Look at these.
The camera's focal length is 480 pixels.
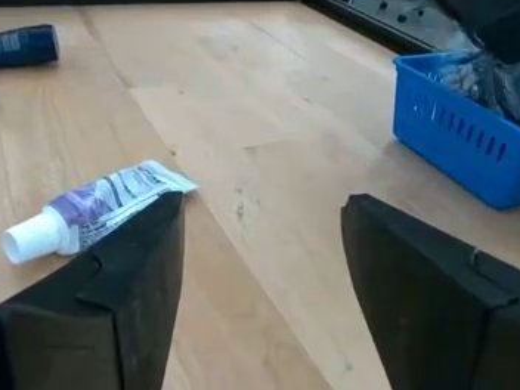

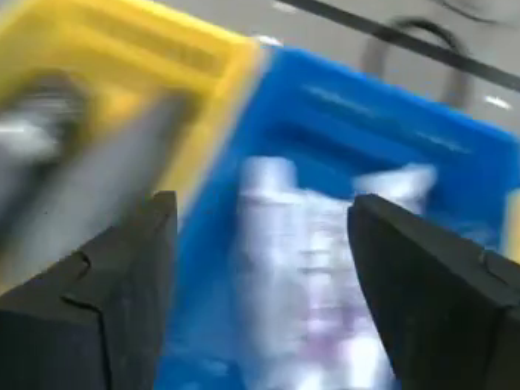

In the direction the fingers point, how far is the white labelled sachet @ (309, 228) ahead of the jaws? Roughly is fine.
Approx. 9 centimetres.

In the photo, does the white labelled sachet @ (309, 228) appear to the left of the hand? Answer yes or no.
No.

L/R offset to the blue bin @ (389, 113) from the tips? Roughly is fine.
6 centimetres to the right or so.

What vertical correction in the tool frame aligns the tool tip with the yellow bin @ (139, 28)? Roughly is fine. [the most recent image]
2 centimetres up in the tool frame.

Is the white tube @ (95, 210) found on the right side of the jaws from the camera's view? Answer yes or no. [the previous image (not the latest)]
No.

